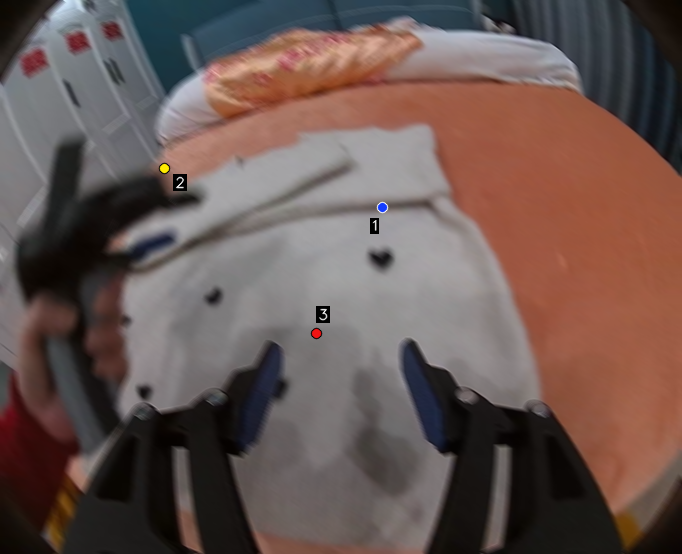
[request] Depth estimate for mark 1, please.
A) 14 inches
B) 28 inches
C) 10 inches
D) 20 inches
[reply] C
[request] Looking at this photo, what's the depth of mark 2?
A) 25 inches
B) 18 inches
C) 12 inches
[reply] A
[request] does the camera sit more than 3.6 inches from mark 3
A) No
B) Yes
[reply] B
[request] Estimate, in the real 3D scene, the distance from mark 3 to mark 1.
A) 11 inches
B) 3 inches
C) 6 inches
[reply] C
